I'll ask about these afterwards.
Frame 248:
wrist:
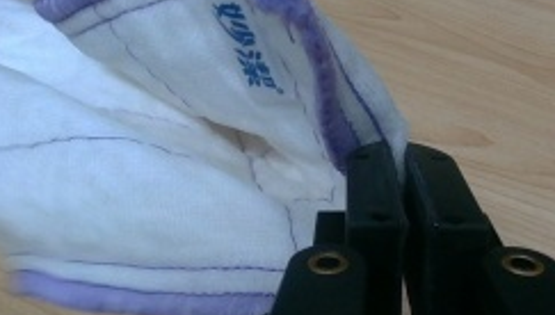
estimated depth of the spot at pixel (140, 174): 167 mm
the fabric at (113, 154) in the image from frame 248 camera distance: 170 mm
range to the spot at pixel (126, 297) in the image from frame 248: 167 mm
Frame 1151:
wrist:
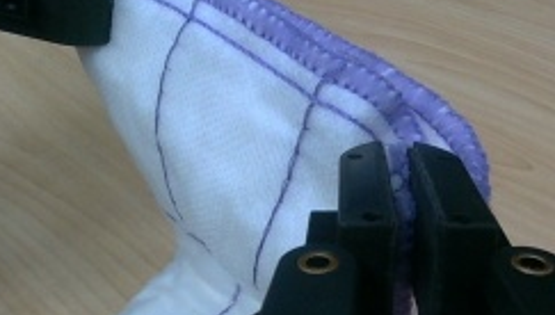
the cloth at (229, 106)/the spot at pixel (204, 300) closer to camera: the cloth at (229, 106)
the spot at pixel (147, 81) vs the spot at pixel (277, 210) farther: the spot at pixel (147, 81)
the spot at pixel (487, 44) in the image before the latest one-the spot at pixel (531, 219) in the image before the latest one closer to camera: the spot at pixel (531, 219) in the image before the latest one
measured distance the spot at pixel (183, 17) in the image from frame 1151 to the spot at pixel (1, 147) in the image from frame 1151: 254 mm
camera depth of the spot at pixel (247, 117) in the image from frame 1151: 116 mm
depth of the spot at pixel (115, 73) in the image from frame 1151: 154 mm
